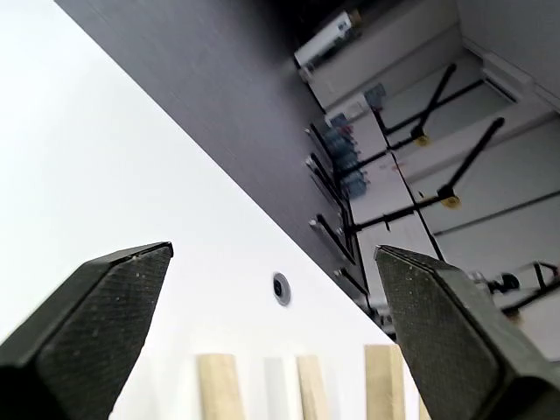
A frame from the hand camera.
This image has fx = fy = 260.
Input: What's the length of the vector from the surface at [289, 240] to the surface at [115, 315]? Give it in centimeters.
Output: Roughly 47.3cm.
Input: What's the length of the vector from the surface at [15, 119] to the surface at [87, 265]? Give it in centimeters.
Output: Roughly 25.1cm.
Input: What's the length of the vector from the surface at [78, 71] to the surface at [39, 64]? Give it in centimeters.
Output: Roughly 3.8cm.
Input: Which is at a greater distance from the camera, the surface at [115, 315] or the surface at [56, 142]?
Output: The surface at [56, 142] is the more distant one.
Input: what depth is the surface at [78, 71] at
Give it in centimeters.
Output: Maybe 28.5cm.
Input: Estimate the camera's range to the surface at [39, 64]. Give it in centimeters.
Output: The surface at [39, 64] sits about 25.2cm away.
